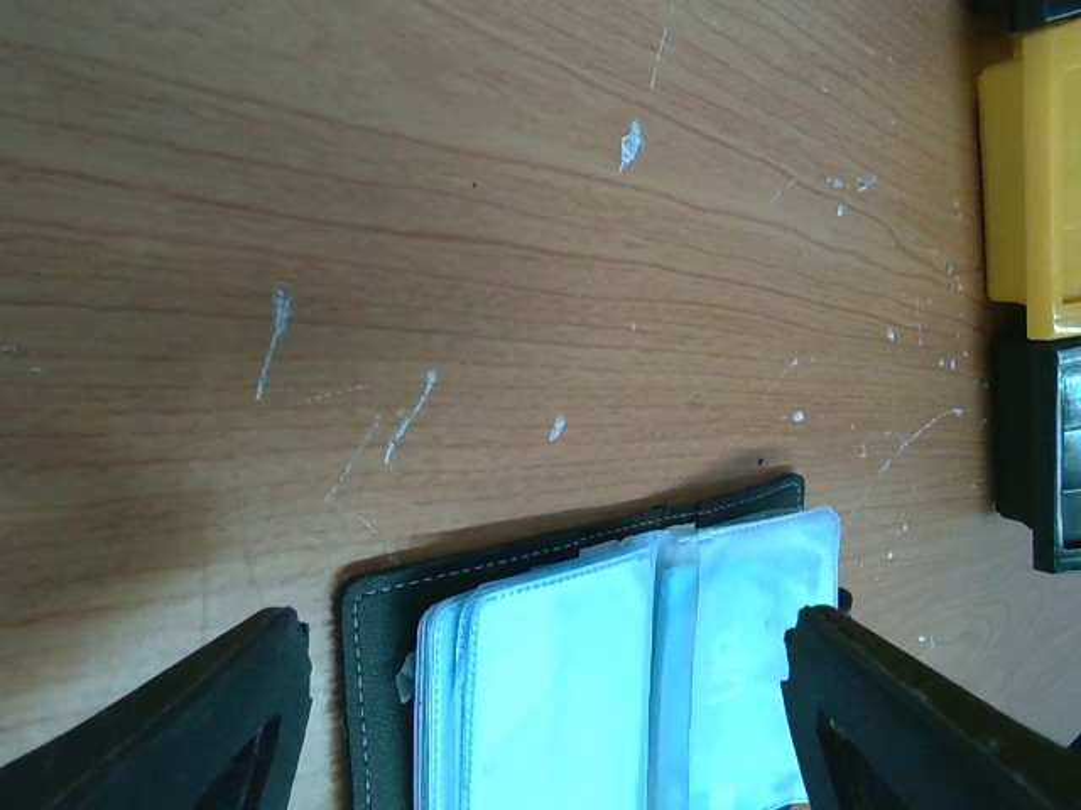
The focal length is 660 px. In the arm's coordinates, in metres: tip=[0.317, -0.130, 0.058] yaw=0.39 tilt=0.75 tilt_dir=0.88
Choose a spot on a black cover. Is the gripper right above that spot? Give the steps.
Black cover: at (384, 603)
Where the gripper would land: (401, 567)
Error right in the image ≈ -0.004 m
Error up in the image ≈ -0.007 m
Image right, in the arm's axes = (cos(yaw), sin(yaw)) = (cos(0.39), sin(0.39)) = (0.925, 0.380)
Image up, in the arm's axes = (-sin(yaw), cos(yaw)) = (-0.380, 0.925)
Move = error right × image right + error up × image up = -0.004 × (0.925, 0.380) + (-0.007) × (-0.380, 0.925) = (-0.001, -0.008) m
Goal = tip + move = (0.317, -0.130) + (-0.001, -0.008) = (0.316, -0.138) m
Distance to move = √((-0.001)² + (-0.008)²) = 0.008 m
Lined up (within 0.02 m)? 0.008 < 0.02, so yes
